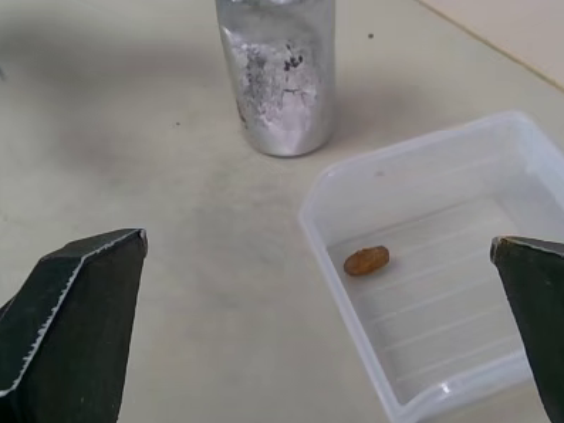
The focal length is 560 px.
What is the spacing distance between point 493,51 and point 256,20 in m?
0.162

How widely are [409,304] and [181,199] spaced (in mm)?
117

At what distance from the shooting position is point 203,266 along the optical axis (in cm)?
24.4

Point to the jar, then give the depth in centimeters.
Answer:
(273,31), 23.2 centimeters

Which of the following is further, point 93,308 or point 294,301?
point 294,301

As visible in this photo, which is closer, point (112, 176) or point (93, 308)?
point (93, 308)

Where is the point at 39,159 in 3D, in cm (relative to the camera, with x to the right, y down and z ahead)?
(-12.7, -2.7, 29.1)

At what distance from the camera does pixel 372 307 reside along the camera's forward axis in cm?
22.6

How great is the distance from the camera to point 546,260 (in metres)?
0.086

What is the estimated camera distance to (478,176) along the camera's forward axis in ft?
0.851

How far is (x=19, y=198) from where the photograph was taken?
0.275 meters

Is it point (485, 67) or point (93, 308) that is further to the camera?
point (485, 67)

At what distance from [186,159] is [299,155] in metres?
0.057

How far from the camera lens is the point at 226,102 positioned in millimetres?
312

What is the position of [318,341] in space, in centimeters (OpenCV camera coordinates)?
(1.4, 5.0, 21.7)

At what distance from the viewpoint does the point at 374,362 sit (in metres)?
0.199

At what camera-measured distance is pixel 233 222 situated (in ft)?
0.850

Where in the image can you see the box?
[475,261]
